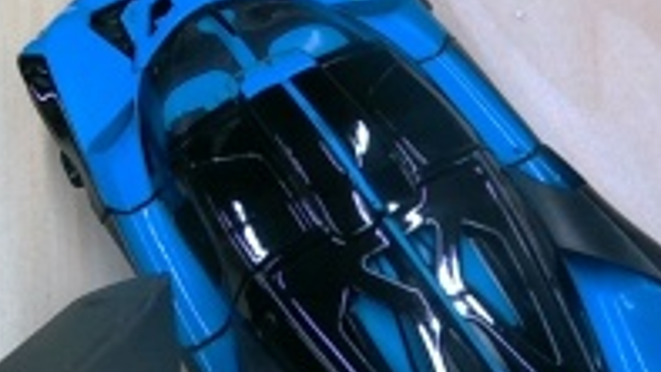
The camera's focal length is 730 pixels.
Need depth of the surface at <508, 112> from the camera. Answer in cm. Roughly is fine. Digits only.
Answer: 11
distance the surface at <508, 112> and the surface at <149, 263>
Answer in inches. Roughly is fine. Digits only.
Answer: 2
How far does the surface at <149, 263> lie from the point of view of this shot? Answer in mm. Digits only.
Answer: 107
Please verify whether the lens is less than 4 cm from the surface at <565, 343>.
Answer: No.
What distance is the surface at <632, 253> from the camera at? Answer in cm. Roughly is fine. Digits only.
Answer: 9
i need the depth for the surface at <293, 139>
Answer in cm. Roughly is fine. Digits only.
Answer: 10
